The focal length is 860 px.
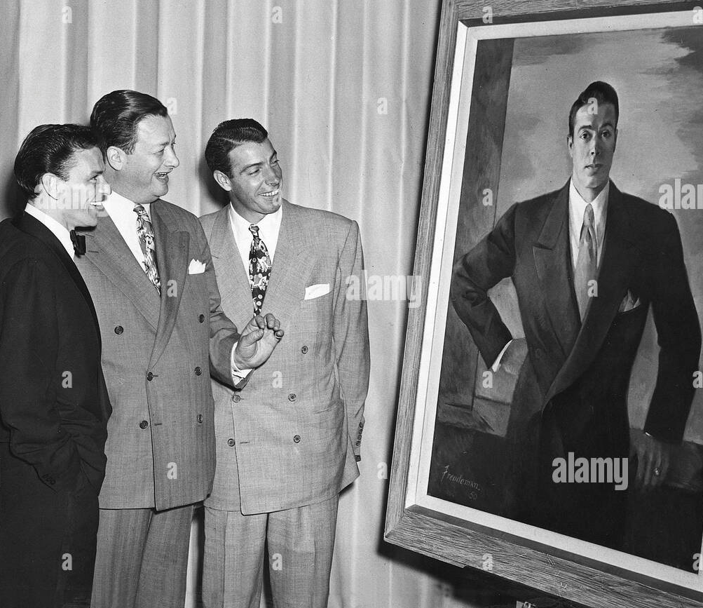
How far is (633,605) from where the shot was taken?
1.60 m

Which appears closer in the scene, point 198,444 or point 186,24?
point 198,444

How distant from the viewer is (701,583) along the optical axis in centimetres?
153

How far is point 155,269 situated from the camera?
89.3 inches

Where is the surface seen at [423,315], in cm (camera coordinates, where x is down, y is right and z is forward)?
(3, 18, 211)

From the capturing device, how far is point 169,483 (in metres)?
2.20

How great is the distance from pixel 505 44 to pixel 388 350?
3.92 ft

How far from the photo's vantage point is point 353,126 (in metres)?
2.82

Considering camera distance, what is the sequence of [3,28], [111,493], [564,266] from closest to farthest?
[564,266], [111,493], [3,28]

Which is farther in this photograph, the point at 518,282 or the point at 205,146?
the point at 205,146

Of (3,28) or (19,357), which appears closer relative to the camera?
(19,357)

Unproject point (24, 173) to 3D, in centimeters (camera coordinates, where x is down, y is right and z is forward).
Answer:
(-31, -78, 208)

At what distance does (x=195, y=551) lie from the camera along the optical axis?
2.83 meters

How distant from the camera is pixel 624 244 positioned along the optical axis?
1729 millimetres

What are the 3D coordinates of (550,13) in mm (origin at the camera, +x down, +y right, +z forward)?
(-648, 445, 1914)

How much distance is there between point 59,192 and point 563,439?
1.30 metres

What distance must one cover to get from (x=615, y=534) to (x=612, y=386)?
0.30 m

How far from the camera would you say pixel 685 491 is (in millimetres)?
1582

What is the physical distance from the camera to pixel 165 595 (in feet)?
7.59

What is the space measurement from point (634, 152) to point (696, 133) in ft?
0.43

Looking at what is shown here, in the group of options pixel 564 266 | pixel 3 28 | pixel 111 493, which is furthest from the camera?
pixel 3 28

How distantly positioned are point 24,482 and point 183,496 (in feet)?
1.40

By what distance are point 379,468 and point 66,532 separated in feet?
3.89
